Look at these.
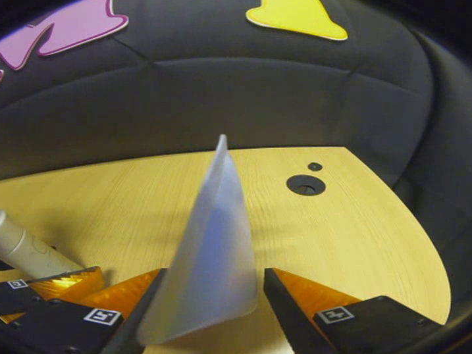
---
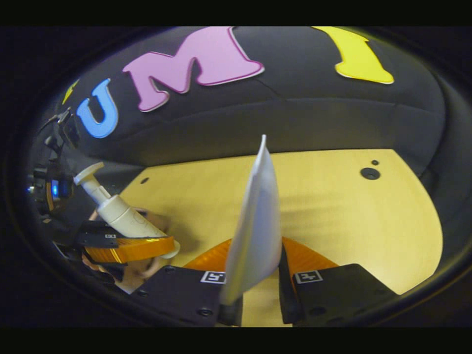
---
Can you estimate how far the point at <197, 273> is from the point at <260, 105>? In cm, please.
39.3 cm
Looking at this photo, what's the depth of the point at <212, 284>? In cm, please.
5.9 cm
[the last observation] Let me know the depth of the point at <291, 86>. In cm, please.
26.5 cm
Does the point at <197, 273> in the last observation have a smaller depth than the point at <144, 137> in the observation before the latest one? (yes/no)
yes
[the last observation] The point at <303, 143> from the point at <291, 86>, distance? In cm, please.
21.2 cm
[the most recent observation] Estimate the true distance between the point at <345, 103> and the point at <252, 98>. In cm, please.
24.2 cm
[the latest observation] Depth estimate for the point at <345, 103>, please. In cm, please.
24.5 cm
